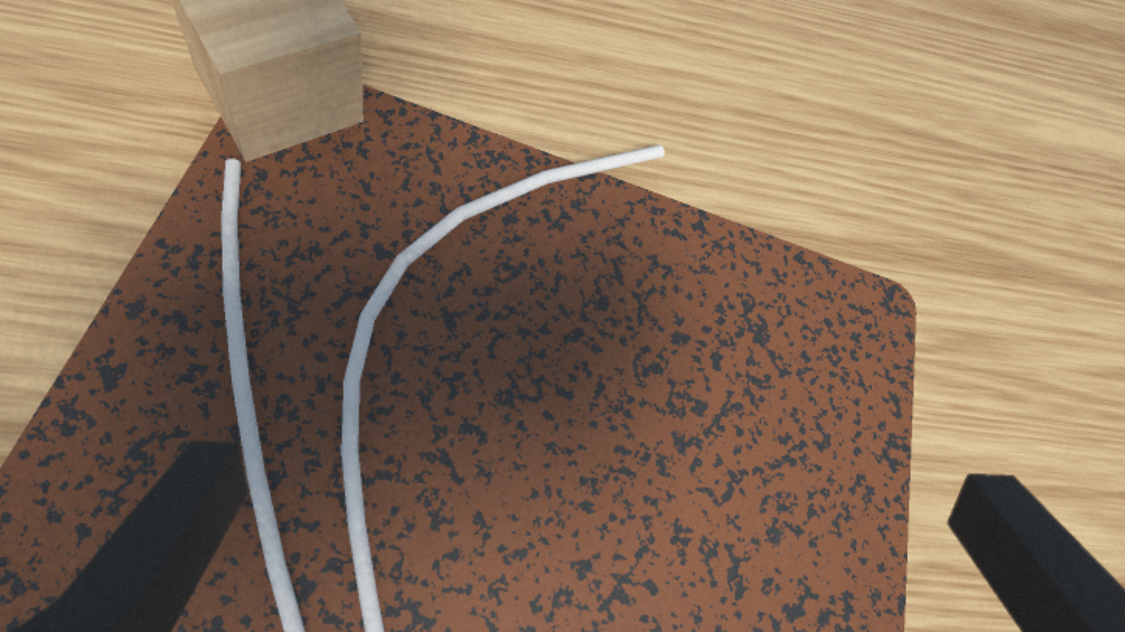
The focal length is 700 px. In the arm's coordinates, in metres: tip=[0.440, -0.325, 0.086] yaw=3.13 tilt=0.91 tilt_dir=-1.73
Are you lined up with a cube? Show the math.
Cube: pixel (269, 44)
Spot straight below the gripper: (487, 546)
Offset right in the image ≈ -0.076 m
Offset up in the image ≈ 0.125 m
Image right, in the arm's axes = (cos(yaw), sin(yaw)) = (cos(3.13), sin(3.13)) = (-1.000, 0.012)
Image up, in the arm's axes = (-sin(yaw), cos(yaw)) = (-0.012, -1.000)
Move = offset right * image right + offset up * image up = -0.076 * (-1.000, 0.012) + 0.125 * (-0.012, -1.000) = (0.074, -0.126) m
Target = tip + move = (0.440, -0.325) + (0.074, -0.126) = (0.514, -0.451) m
Length of the move = sqrt(0.074^2 + (-0.126)^2) = 0.146 m
Lined up (within 0.02 m)? 0.146 >= 0.02, so no
